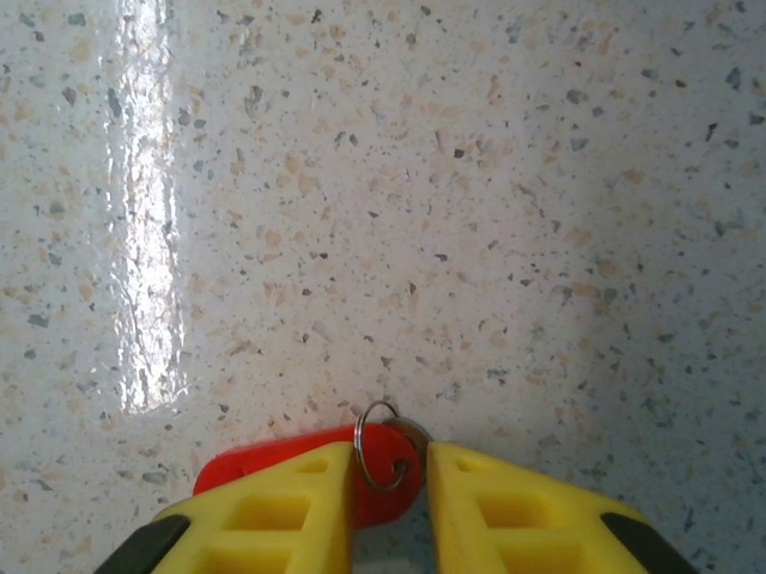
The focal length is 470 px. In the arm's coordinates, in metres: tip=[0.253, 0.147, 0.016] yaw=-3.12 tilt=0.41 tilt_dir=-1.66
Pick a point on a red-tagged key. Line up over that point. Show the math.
Red-tagged key: at (376, 507)
Spot straight below the gripper: (390, 457)
Offset right in the picture ~ -0.003 m
Offset up in the picture ~ -0.011 m
Picture right, in the arm's axes = (cos(yaw), sin(yaw)) = (cos(-3.12), sin(-3.12)) = (-1.000, -0.022)
Picture up, in the arm's axes = (-sin(yaw), cos(yaw)) = (0.022, -1.000)
Move = offset right * picture right + offset up * picture up = -0.003 * (-1.000, -0.022) + (-0.011) * (0.022, -1.000) = (0.003, 0.011) m
Target = tip + move = (0.253, 0.147) + (0.003, 0.011) = (0.256, 0.158) m
Length of the move = sqrt(0.003**2 + 0.011**2) = 0.011 m
Lined up before the move (within 0.02 m)? 0.011 < 0.02, so yes
